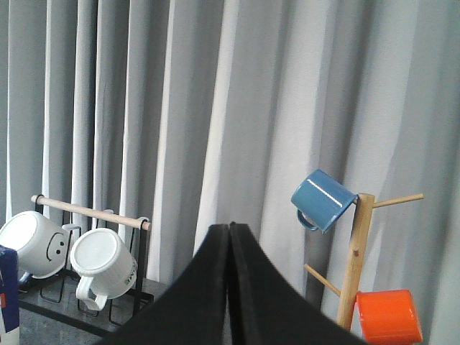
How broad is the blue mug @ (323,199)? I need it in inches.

roughly 2.8 in

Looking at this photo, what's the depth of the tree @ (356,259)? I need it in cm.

roughly 49.0 cm

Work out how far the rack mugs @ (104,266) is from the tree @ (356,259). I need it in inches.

roughly 14.2 in

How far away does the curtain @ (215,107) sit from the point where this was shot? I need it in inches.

roughly 26.0 in

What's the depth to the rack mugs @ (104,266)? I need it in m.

roughly 0.523 m

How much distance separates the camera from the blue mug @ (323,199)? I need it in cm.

roughly 48.8 cm

